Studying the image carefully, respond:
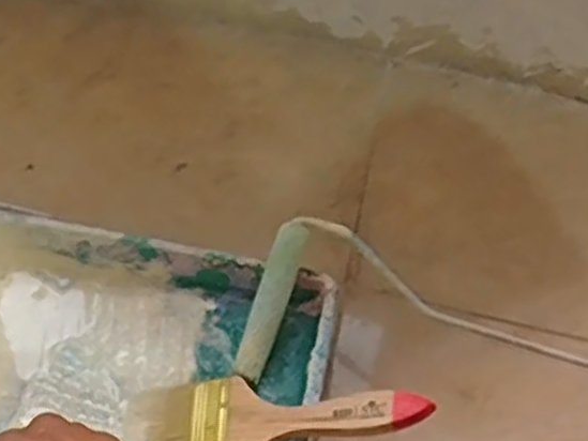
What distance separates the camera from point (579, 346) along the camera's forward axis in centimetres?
58.9

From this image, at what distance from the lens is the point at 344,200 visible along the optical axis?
63.7 centimetres

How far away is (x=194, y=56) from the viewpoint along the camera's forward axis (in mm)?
703

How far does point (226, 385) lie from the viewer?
18.49 inches

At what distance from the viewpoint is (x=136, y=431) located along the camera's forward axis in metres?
0.471

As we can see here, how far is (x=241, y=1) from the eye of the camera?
69.5cm

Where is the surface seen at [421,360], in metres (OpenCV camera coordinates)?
(0.093, 0.103, 0.569)

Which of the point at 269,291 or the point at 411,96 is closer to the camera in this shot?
the point at 269,291

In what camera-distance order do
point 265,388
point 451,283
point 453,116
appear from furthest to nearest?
point 453,116 → point 451,283 → point 265,388

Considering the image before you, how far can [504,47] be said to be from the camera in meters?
0.676

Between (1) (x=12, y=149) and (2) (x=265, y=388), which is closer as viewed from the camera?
(2) (x=265, y=388)

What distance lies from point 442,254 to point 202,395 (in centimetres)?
23.5

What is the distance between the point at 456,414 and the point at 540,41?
1.056 ft

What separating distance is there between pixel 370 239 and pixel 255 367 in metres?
0.176

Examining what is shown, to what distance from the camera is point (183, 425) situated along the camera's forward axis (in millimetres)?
465

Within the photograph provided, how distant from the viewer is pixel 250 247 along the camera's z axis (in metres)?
0.625

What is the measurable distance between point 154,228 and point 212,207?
5.0 cm

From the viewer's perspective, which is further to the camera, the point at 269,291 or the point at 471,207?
the point at 471,207

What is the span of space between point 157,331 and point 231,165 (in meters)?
0.176

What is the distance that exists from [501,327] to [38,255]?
346 millimetres

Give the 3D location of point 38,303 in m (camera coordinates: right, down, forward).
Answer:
(-0.178, 0.058, 0.528)

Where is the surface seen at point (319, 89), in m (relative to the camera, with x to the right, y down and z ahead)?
(0.023, -0.117, 0.693)

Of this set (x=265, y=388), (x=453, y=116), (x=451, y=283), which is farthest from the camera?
(x=453, y=116)
